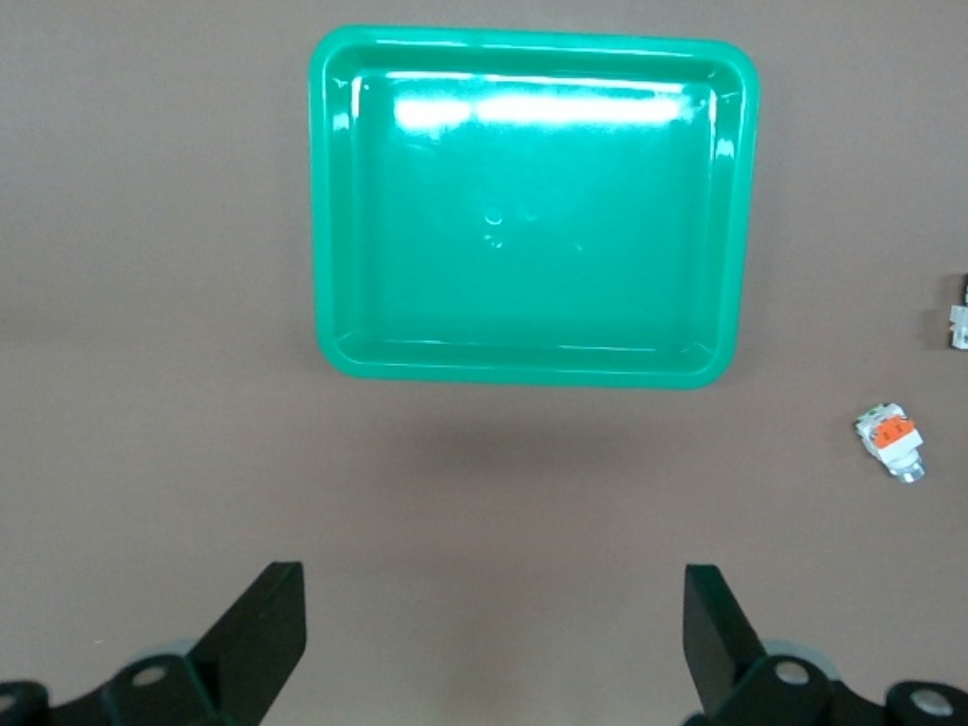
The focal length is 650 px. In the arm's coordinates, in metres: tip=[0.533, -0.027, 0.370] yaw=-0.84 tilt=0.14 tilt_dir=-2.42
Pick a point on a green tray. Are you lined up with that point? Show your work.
Green tray: pixel (533, 195)
Going straight down, the gripper lands at: (524, 305)
Error right in the picture ≈ 0.009 m
Error up in the picture ≈ 0.088 m
Picture right, in the arm's axes = (cos(yaw), sin(yaw)) = (cos(-0.84), sin(-0.84)) = (0.667, -0.745)
Picture up, in the arm's axes = (-sin(yaw), cos(yaw)) = (0.745, 0.667)
Move = error right × picture right + error up × picture up = 0.009 × (0.667, -0.745) + 0.088 × (0.745, 0.667) = (0.072, 0.052) m
Target = tip + move = (0.533, -0.027) + (0.072, 0.052) = (0.605, 0.025) m
Distance to move = √(0.072² + 0.052²) = 0.089 m
Lined up (within 0.02 m)? 0.089 ≥ 0.02, so no
